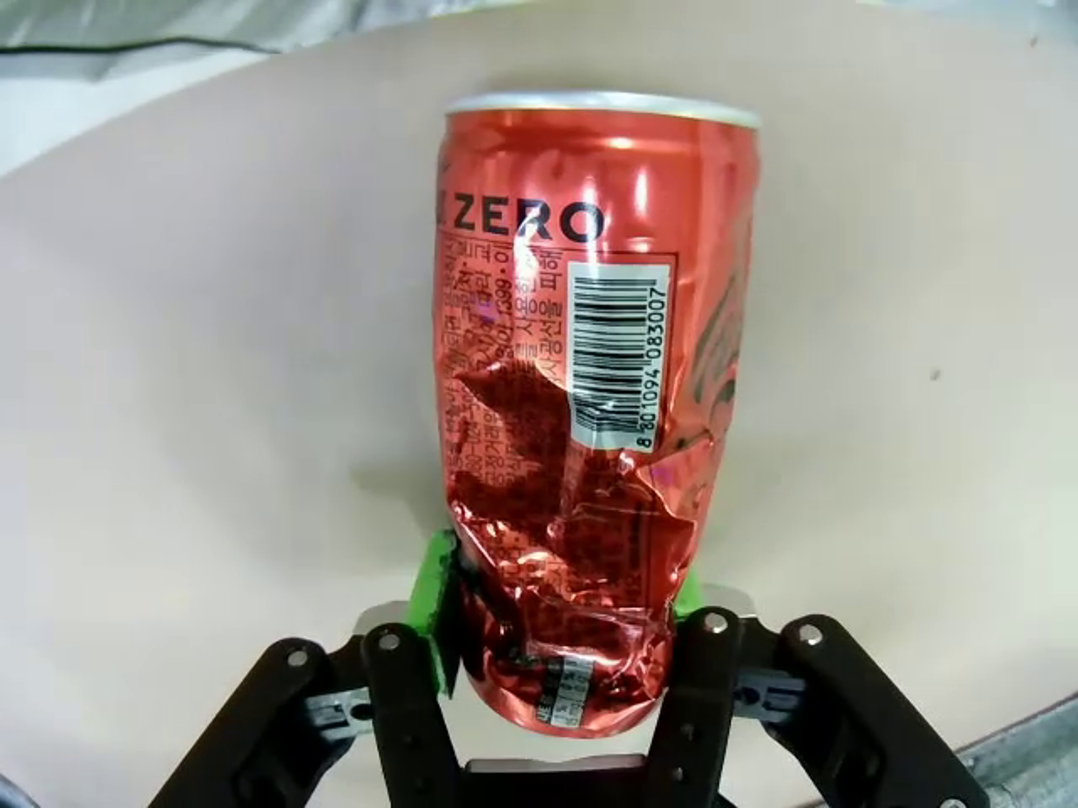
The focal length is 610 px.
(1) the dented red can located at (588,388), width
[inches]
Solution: Approximately 1.9 in.
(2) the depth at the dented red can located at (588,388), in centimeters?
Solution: That's 9.1 cm.
